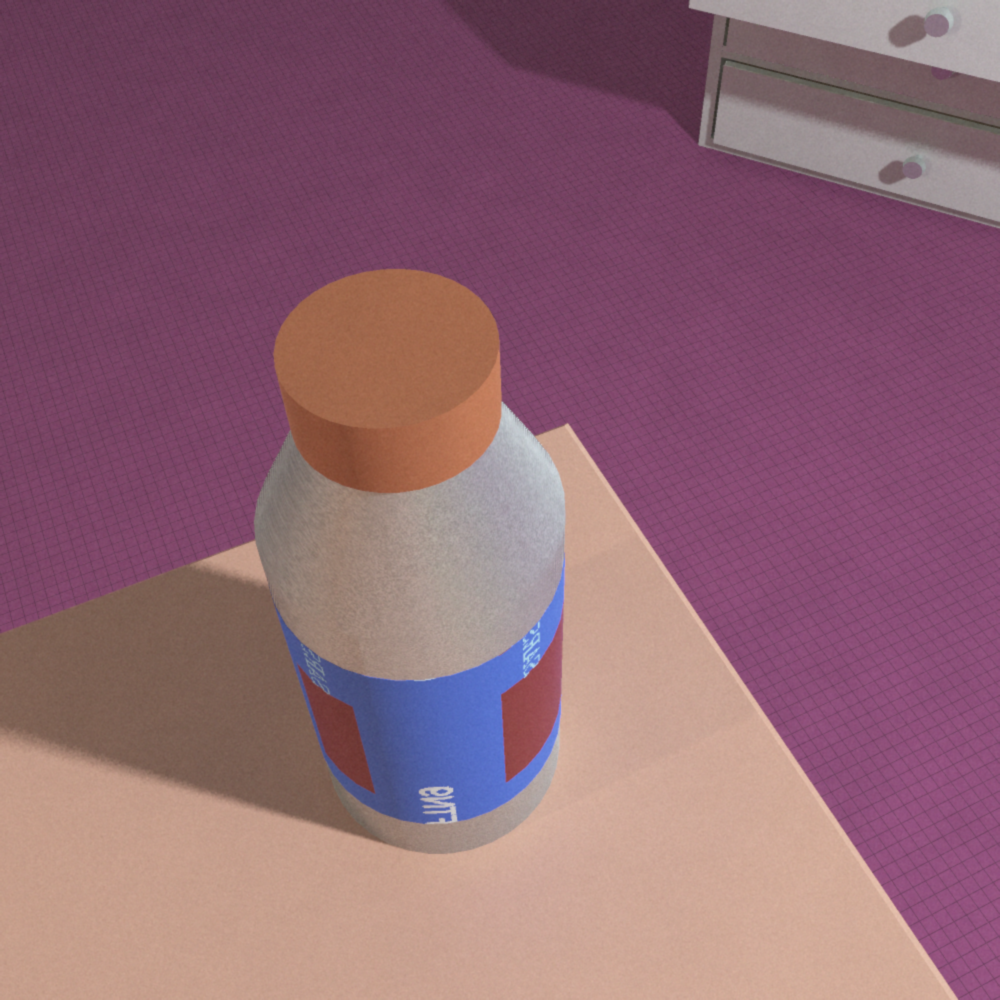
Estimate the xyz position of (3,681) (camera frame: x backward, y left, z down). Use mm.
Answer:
(-260, 109, 40)

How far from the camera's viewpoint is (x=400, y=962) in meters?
0.221

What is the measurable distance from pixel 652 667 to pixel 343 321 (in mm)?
127

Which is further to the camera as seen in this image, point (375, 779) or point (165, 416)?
point (165, 416)

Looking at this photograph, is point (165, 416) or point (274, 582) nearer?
point (274, 582)

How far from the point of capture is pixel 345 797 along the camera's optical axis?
232 millimetres

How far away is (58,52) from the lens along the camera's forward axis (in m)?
1.814

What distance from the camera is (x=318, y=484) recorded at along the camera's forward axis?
16.4 cm

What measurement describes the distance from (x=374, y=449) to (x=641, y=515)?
1095mm

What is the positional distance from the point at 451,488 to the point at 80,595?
1.114m

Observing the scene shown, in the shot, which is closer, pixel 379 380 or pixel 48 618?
pixel 379 380

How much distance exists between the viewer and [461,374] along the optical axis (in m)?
0.153

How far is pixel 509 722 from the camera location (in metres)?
0.200

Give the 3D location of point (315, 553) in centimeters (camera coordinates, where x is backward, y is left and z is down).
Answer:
(-16.8, 2.6, 0.8)

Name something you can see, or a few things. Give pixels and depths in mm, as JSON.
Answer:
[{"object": "bottle", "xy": [416, 561], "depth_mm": 165}]

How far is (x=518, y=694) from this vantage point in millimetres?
195

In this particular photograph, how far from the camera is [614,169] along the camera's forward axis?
159.6 centimetres

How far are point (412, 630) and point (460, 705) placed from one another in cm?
2.4
